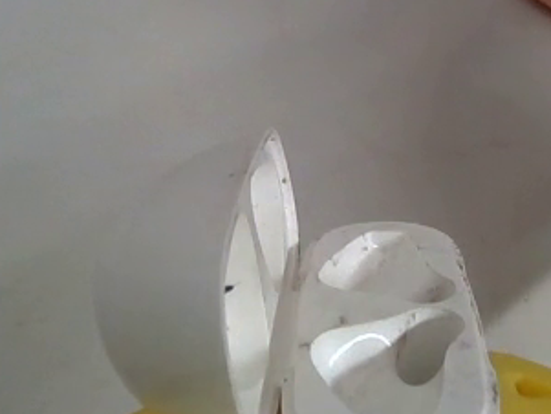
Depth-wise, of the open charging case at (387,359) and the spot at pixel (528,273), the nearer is the open charging case at (387,359).
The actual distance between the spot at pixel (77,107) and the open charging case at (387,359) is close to 0.15 meters.
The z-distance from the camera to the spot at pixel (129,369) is 0.07 meters.
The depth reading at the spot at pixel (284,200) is 0.09 meters.
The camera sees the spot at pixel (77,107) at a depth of 0.20 meters.
